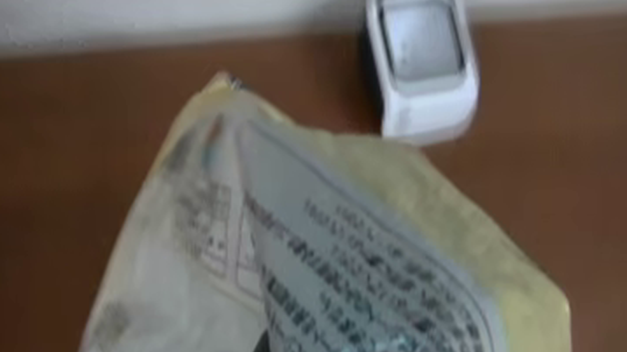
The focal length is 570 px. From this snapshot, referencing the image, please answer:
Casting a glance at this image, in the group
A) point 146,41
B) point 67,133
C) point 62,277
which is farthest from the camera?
point 146,41

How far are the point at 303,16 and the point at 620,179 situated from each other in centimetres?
35.4

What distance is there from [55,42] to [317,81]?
10.25 inches

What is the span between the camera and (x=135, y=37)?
22.09 inches

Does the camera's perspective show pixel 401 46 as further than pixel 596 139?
No

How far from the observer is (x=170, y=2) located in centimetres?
52.7

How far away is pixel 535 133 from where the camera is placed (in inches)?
22.31

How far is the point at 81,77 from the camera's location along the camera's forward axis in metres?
0.546

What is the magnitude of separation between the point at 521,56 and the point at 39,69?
19.35 inches

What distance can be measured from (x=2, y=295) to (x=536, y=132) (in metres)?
0.507

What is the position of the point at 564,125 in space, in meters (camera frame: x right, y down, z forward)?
(0.256, -0.052, 0.575)

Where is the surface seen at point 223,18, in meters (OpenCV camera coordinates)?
(-0.090, -0.157, 0.560)

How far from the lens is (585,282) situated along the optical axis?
51.0cm

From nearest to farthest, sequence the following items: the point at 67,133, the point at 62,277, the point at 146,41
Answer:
the point at 62,277
the point at 67,133
the point at 146,41

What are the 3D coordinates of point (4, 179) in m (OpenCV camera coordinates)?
(-0.272, 0.003, 0.499)

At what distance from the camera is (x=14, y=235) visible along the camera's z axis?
48.1 cm

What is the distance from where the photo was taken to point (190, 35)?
0.570m

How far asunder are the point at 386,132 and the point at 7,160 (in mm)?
341

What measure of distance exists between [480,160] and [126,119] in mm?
339

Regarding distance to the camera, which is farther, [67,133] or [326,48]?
[326,48]

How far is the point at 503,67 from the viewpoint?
23.46 inches

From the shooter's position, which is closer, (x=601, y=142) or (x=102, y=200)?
(x=102, y=200)

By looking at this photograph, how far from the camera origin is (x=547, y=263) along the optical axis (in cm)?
51.4
